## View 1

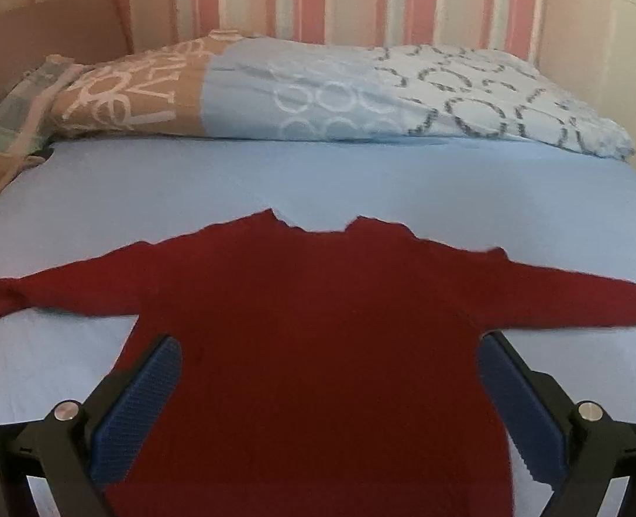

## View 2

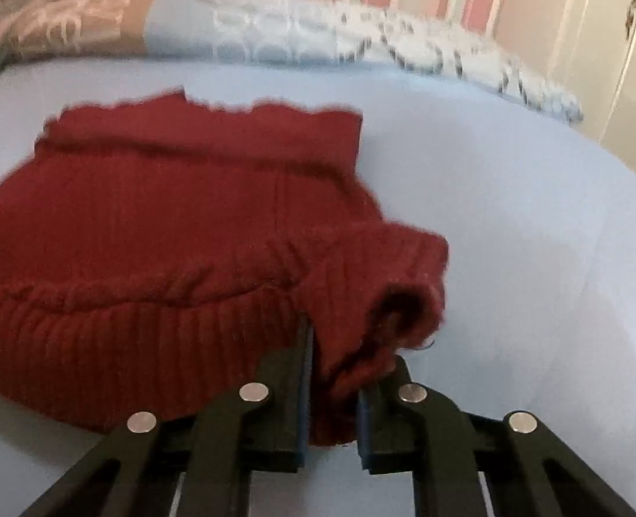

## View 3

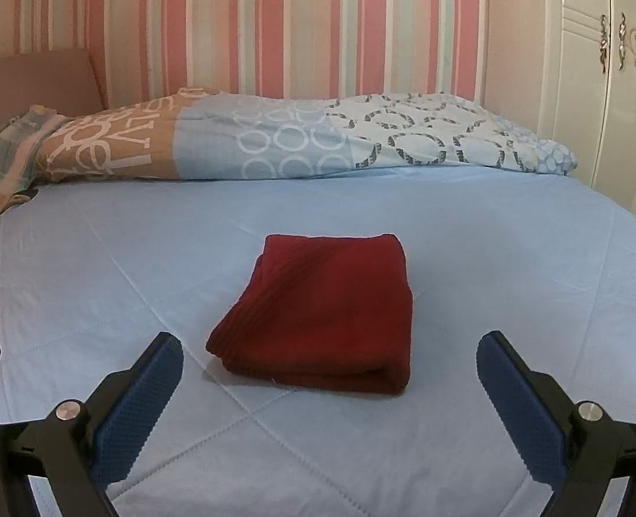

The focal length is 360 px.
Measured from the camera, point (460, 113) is 113.6 cm away.
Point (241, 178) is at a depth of 94.1 cm.
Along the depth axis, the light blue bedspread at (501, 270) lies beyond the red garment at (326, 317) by 16.0 cm.
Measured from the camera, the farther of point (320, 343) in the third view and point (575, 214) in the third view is point (575, 214) in the third view.
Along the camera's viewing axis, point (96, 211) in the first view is 60.2 cm out.
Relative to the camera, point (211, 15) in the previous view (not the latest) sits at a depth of 70.5 cm.
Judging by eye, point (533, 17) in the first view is 124.7 cm from the camera.
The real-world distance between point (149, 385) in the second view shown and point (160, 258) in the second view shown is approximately 13.1 cm.
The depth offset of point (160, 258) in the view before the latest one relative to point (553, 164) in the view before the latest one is -29.8 cm.
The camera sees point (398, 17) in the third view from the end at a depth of 138.2 cm.
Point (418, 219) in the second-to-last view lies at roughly 33.4 cm from the camera.
